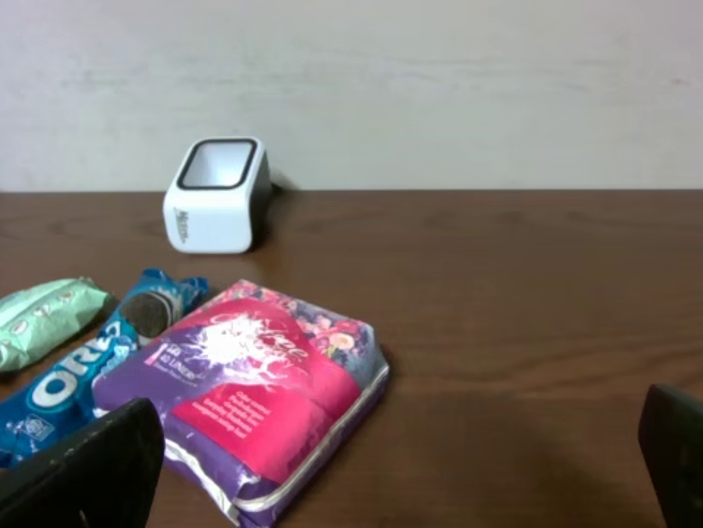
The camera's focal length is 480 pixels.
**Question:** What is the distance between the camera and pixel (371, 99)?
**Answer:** 55.2 cm

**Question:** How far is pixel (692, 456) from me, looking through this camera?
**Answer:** 7.6 cm

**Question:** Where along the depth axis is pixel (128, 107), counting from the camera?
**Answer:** 60.0 cm

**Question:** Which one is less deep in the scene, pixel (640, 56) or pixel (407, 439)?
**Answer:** pixel (407, 439)

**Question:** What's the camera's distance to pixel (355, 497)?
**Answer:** 25.6 cm

